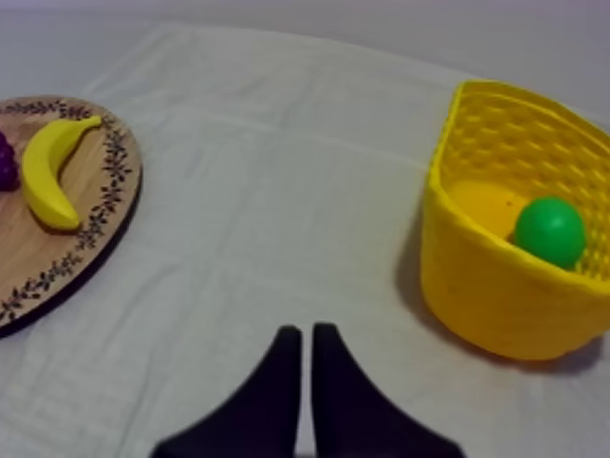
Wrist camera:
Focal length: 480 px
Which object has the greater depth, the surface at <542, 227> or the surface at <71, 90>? surface at <71, 90>
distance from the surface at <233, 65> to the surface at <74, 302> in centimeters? 35.0
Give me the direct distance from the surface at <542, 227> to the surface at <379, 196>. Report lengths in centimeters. 14.1
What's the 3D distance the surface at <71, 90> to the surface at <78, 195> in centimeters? 18.6
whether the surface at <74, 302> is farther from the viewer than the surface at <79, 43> No.
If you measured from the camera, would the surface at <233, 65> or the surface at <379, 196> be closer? surface at <379, 196>
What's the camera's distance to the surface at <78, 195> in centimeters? 35.1
